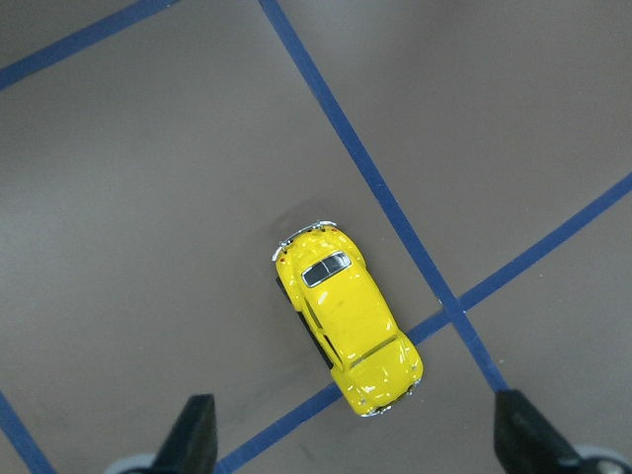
Operator: From end to end, how long is the yellow beetle car at x=373, y=362 in millimetres? Answer in a sentence.
Robot: I make the yellow beetle car at x=373, y=362 about 107 mm.
Operator: Quick check: the yellow beetle car at x=373, y=362 wider than 30 mm? Write 1 for yes and 0 for no.
Robot: 1
Operator: Distance of the yellow beetle car at x=373, y=362 from the lens in millimetres? Tell me briefly.
Robot: Approximately 241 mm.
